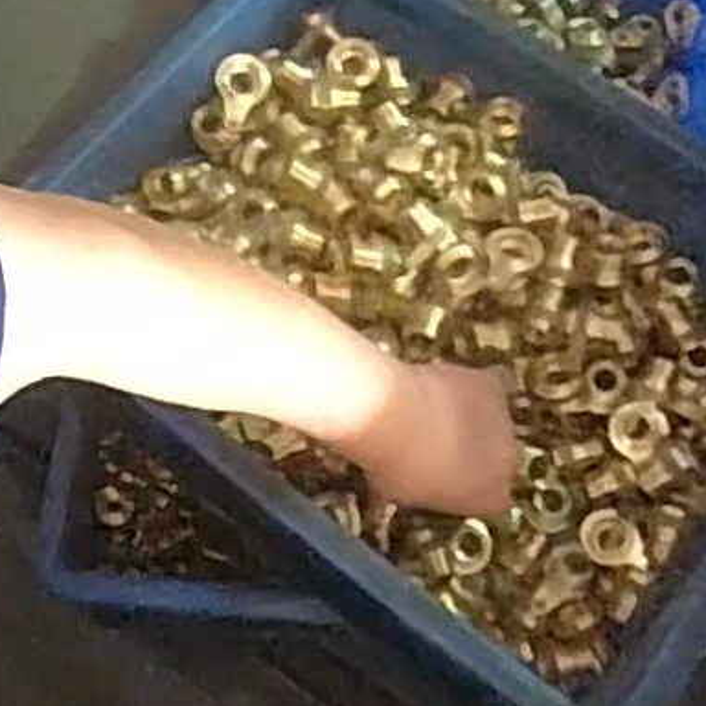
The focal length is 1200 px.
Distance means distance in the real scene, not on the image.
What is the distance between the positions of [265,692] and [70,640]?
0.141m

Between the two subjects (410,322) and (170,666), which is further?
(170,666)

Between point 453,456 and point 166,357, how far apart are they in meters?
0.214

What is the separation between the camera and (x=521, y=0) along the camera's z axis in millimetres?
1024

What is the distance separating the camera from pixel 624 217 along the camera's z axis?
722 mm

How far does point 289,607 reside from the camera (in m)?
0.710

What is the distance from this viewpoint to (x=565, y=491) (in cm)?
70.9

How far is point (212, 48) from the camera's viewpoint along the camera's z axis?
0.701 m

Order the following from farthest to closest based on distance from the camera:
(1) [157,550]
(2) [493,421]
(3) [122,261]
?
(1) [157,550]
(2) [493,421]
(3) [122,261]

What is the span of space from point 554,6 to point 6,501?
2.001ft

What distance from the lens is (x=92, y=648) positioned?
84.9 cm

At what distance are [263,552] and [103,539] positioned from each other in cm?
11.0

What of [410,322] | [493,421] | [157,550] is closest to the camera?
[493,421]

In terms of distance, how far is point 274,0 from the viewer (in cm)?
71.1

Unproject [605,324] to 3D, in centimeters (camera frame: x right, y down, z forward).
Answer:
(14.0, -1.7, 67.9)

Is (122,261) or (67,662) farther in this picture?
(67,662)

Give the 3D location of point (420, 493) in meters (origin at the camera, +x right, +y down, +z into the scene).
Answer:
(0.032, 0.067, 0.590)

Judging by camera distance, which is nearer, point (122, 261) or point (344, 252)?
point (122, 261)

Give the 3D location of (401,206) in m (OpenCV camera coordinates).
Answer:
(0.027, -0.083, 0.675)

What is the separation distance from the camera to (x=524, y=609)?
2.295 ft

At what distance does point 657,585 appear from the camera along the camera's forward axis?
661mm

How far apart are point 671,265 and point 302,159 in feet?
0.750

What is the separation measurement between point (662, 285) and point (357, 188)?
19.4 centimetres
